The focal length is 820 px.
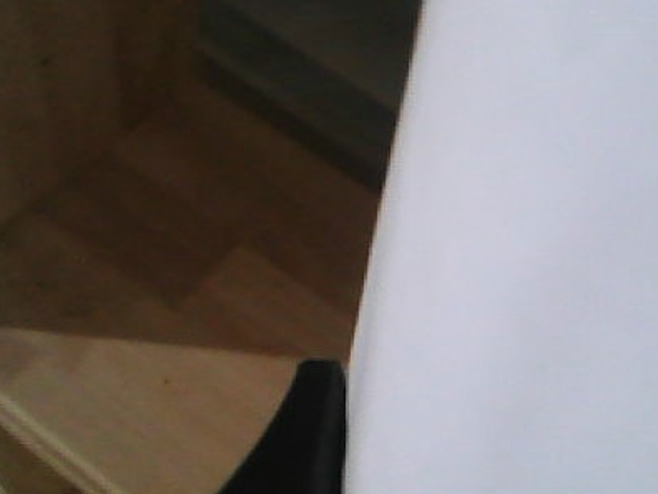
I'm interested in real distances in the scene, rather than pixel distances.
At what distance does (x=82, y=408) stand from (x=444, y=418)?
49.2 cm

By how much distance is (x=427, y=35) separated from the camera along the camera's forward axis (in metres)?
0.07

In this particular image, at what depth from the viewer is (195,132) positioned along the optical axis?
2.172 feet

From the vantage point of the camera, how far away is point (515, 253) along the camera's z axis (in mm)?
62

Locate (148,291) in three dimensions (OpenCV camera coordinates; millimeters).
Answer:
(-128, 32, 585)

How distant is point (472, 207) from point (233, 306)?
21.00 inches

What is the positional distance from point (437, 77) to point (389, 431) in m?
0.04

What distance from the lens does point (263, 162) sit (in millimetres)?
658

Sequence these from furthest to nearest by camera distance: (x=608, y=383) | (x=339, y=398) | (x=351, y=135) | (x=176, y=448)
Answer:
(x=351, y=135)
(x=176, y=448)
(x=339, y=398)
(x=608, y=383)

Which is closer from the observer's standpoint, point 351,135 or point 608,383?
point 608,383

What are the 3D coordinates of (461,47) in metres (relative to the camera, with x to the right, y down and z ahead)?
(0.010, -0.015, 0.061)

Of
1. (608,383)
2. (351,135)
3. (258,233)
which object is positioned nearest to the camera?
(608,383)

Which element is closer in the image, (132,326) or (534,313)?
(534,313)

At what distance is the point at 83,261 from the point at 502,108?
563 millimetres

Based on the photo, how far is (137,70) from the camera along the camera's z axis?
1.996 feet

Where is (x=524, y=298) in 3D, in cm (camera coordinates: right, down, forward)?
(1.5, 0.4, 6.3)

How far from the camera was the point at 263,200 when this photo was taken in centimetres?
64.0

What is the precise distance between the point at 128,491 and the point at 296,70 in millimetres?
386

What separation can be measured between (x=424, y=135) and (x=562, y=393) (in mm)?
23

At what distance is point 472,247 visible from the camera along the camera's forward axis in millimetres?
65

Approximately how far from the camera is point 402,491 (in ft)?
0.28

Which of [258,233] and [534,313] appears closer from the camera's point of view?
[534,313]

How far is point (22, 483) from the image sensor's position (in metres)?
0.91
